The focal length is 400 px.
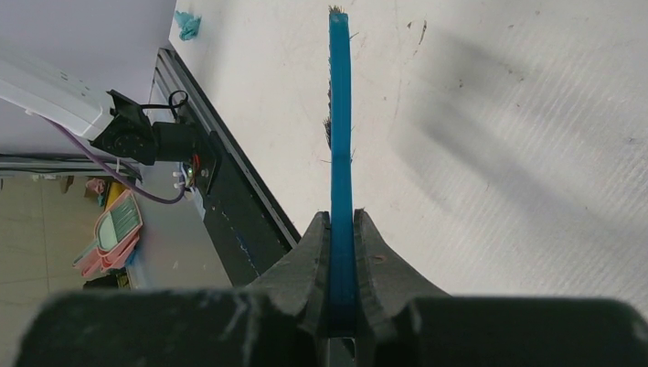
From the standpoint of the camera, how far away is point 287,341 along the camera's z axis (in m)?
0.046

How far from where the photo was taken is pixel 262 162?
486 millimetres

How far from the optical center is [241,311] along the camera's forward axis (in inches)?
1.33

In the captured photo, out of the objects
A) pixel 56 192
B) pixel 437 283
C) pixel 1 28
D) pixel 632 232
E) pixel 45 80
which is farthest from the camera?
pixel 56 192

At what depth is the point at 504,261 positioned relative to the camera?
0.242m

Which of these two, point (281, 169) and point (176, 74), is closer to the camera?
point (281, 169)

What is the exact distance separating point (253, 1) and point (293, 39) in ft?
0.403

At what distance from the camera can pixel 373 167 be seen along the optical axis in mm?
334

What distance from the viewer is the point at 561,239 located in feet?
0.704

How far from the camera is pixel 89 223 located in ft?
10.133

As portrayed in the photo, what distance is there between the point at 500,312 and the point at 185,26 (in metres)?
0.727

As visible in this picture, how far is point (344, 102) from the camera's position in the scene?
121 mm

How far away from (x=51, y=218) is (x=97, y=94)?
116.65 inches

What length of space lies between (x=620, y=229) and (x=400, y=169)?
0.499 feet

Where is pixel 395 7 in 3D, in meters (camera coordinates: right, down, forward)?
(0.058, -0.143, 0.315)

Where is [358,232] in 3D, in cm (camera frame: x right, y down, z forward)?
(1.0, 1.4, 11.6)

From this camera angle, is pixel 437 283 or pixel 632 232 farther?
pixel 437 283

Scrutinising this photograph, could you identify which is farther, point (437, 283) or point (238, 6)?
point (238, 6)

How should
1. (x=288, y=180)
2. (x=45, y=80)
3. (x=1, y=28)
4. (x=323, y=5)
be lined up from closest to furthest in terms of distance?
(x=323, y=5) → (x=288, y=180) → (x=45, y=80) → (x=1, y=28)

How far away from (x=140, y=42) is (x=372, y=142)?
685 millimetres

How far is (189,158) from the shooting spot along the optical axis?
0.652m

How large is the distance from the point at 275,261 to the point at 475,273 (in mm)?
260

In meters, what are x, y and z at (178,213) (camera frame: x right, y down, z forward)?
(-0.264, 0.055, 0.736)
